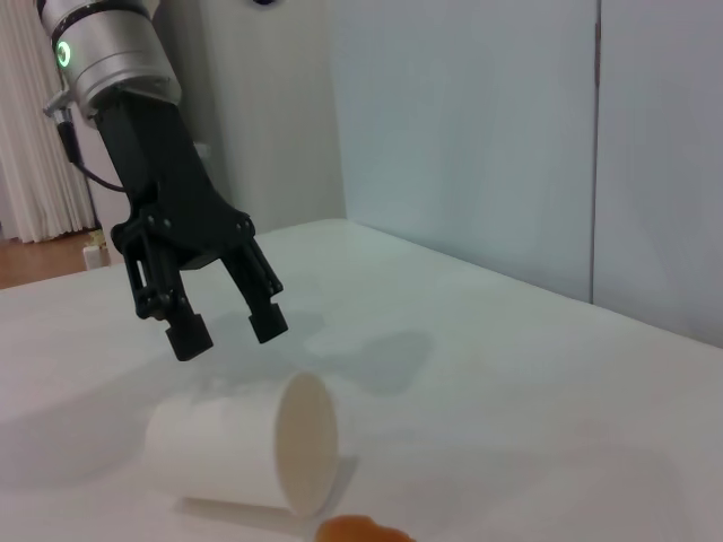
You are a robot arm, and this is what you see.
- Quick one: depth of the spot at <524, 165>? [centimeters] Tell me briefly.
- About 59.9 centimetres.
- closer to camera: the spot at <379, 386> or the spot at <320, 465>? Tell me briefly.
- Closer: the spot at <320, 465>
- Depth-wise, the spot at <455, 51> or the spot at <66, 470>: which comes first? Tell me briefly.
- the spot at <66, 470>
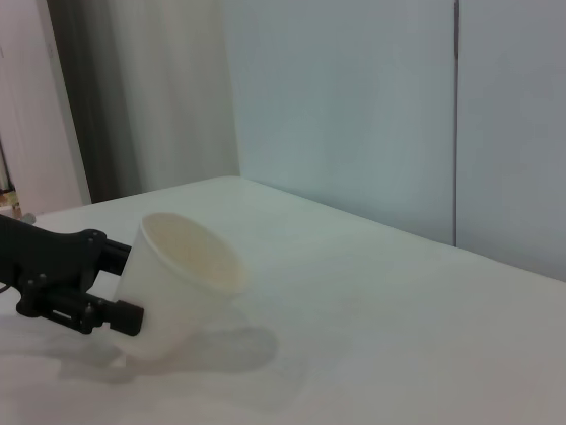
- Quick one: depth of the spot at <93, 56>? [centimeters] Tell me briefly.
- About 171.5 centimetres.
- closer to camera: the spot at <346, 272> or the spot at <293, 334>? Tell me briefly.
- Closer: the spot at <293, 334>
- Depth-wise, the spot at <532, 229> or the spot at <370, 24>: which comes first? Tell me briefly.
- the spot at <532, 229>
